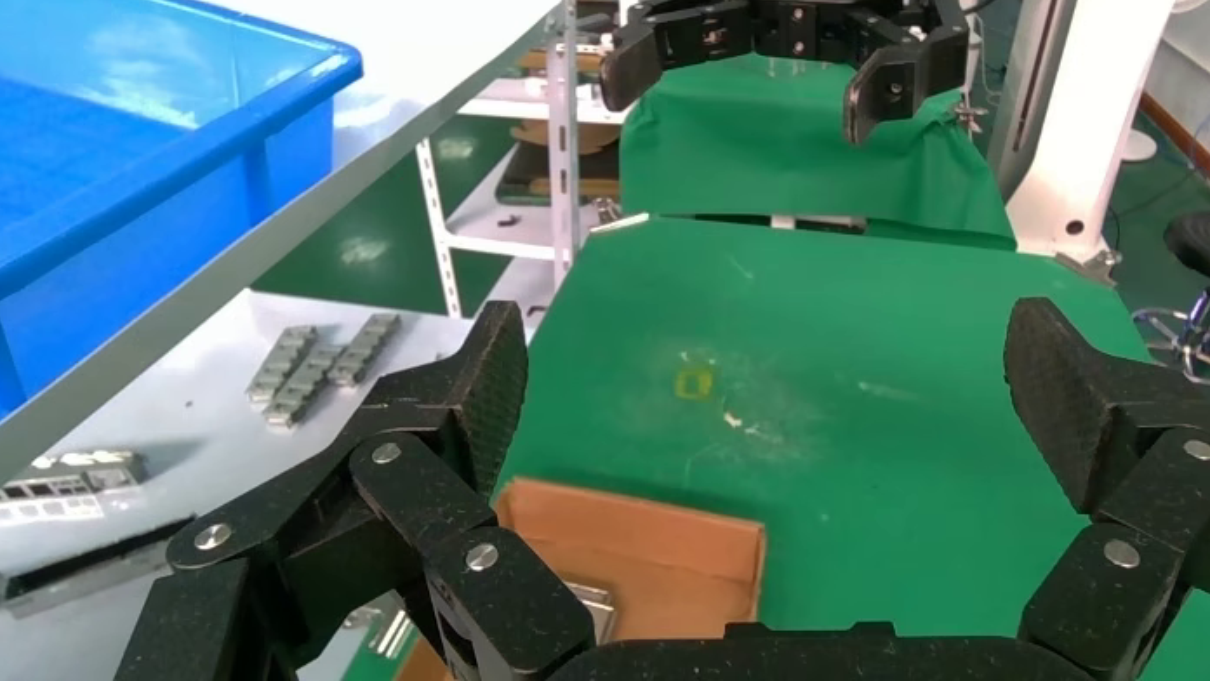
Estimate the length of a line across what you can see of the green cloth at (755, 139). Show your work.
Actual span ≈ 63.6 cm
Edges: (624, 126), (984, 163)
Span in pixels = sqrt((984 - 624)^2 + (163 - 126)^2) = 362 px
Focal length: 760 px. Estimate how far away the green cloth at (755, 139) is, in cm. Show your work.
Distance = focal length * actual span / span in pixels = 760 * 63.6 / 362 = 133.5 cm
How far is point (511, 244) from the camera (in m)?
1.676
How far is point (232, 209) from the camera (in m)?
0.319
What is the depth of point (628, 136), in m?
1.365
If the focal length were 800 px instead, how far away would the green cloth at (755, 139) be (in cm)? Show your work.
Distance = focal length * actual span / span in pixels = 800 * 63.6 / 362 = 140.6 cm
